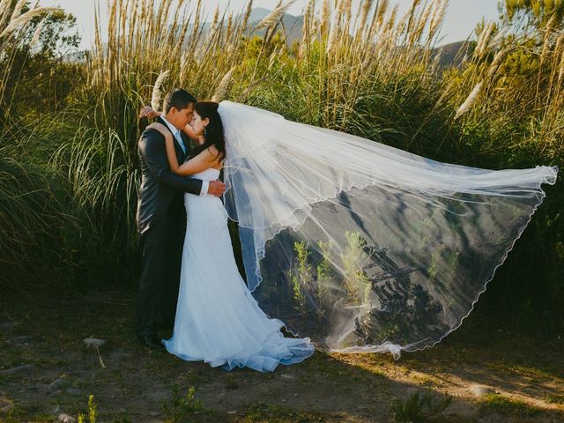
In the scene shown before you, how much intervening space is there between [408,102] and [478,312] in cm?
185

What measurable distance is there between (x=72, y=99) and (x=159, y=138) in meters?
2.38

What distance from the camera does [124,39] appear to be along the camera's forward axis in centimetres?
561

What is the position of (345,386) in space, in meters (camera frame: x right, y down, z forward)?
(0.34, 0.95, 3.79)

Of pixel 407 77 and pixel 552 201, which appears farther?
pixel 407 77

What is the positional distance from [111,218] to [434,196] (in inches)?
99.2

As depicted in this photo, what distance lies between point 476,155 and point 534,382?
239 centimetres

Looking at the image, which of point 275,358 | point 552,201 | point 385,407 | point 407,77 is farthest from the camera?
point 407,77

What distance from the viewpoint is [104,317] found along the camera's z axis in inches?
192

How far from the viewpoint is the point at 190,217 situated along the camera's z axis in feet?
14.2

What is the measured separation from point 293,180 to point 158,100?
120 centimetres

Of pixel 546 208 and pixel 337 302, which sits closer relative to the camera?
pixel 337 302

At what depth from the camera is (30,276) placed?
5.18 metres

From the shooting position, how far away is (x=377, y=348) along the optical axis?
4.14 meters

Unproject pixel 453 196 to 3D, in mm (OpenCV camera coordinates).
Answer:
(996, -90, 4055)

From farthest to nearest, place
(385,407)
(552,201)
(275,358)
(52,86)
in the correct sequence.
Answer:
1. (52,86)
2. (552,201)
3. (275,358)
4. (385,407)

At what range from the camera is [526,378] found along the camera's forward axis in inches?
158

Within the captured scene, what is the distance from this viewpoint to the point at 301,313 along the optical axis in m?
4.34

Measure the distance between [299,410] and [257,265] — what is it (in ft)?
3.84

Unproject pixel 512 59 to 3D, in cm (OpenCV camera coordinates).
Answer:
(285, -188, 863)

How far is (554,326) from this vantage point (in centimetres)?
483

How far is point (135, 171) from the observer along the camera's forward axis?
203 inches
